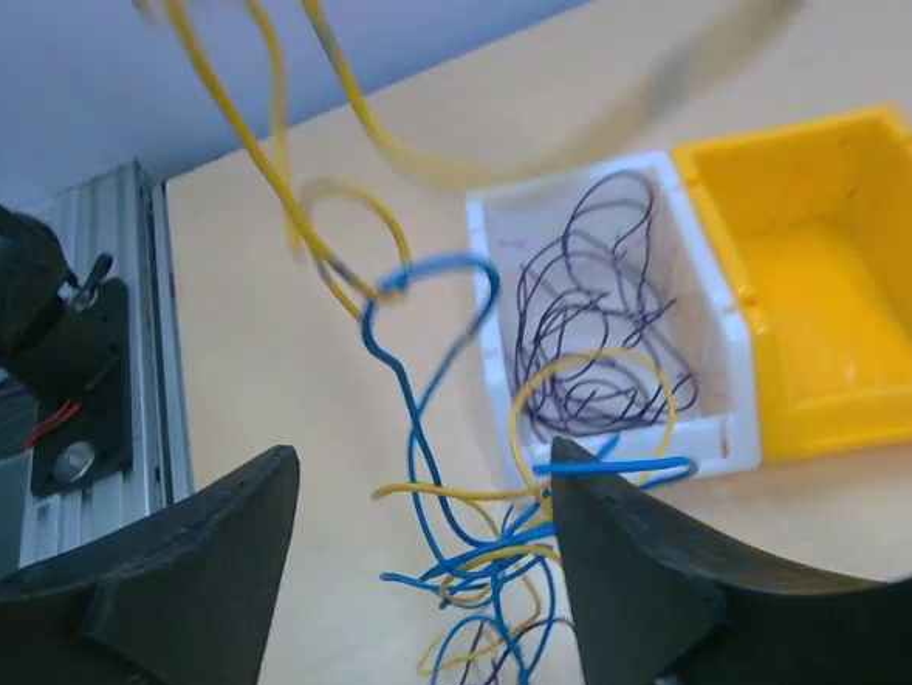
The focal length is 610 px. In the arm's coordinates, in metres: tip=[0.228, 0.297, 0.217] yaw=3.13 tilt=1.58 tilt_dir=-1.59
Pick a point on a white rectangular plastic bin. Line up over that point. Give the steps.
White rectangular plastic bin: pixel (522, 217)
Where the gripper would land: (508, 667)
Error right in the picture ≈ 0.035 m
Error up in the picture ≈ 0.228 m
Picture right, in the arm's axes = (cos(yaw), sin(yaw)) = (cos(3.13), sin(3.13)) = (-1.000, 0.012)
Picture up, in the arm's axes = (-sin(yaw), cos(yaw)) = (-0.012, -1.000)
Move = error right × picture right + error up × picture up = 0.035 × (-1.000, 0.012) + 0.228 × (-0.012, -1.000) = (-0.038, -0.228) m
Goal = tip + move = (0.228, 0.297) + (-0.038, -0.228) = (0.190, 0.069) m
Length of the move = √((-0.038)² + (-0.228)²) = 0.231 m
Lined up before the move (within 0.02 m)? 0.231 ≥ 0.02, so no
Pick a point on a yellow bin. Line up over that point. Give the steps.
Yellow bin: pixel (818, 209)
Where the gripper would land: (508, 667)
Error right in the picture ≈ 0.217 m
Error up in the picture ≈ 0.240 m
Picture right, in the arm's axes = (cos(yaw), sin(yaw)) = (cos(3.13), sin(3.13)) = (-1.000, 0.012)
Picture up, in the arm's axes = (-sin(yaw), cos(yaw)) = (-0.012, -1.000)
Move = error right × picture right + error up × picture up = 0.217 × (-1.000, 0.012) + 0.240 × (-0.012, -1.000) = (-0.220, -0.237) m
Goal = tip + move = (0.228, 0.297) + (-0.220, -0.237) = (0.008, 0.060) m
Length of the move = √((-0.220)² + (-0.237)²) = 0.323 m
Lined up before the move (within 0.02 m)? 0.323 ≥ 0.02, so no
